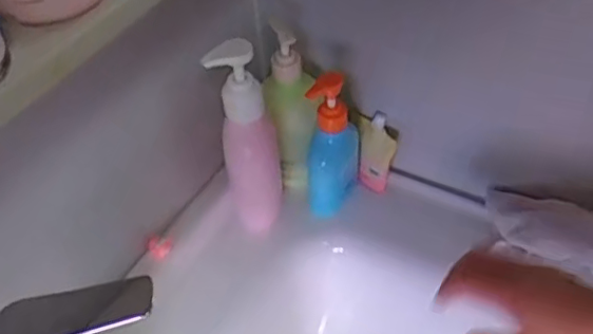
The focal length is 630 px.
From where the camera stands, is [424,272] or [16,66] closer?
[16,66]

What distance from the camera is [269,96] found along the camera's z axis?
663 millimetres

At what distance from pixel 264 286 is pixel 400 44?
0.295 meters

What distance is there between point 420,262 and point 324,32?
0.894 feet

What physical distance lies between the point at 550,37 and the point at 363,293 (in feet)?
1.075

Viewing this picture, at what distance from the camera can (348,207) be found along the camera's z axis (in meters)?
0.694

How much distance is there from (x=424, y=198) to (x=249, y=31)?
0.895ft

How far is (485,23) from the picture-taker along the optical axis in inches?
23.30

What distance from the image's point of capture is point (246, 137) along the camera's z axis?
0.627 meters

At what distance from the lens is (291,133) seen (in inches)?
26.93

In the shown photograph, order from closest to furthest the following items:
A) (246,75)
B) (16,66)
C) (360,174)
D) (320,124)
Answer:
1. (16,66)
2. (246,75)
3. (320,124)
4. (360,174)

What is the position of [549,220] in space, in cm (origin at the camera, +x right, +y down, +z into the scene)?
(24.9, 5.2, 62.3)

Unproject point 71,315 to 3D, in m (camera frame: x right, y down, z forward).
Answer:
(-0.150, 0.099, 0.421)

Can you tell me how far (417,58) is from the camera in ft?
2.203

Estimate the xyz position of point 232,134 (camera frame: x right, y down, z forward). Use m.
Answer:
(-0.063, -0.032, 0.622)

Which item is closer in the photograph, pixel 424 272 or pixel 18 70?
pixel 18 70

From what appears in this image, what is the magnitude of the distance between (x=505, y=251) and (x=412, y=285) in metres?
0.112

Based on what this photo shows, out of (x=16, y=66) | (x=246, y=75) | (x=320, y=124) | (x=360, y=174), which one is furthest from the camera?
(x=360, y=174)

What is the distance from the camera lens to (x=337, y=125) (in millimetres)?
651

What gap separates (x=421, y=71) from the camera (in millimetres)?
689

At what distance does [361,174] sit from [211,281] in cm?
20.7

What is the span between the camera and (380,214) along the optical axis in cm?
70.0
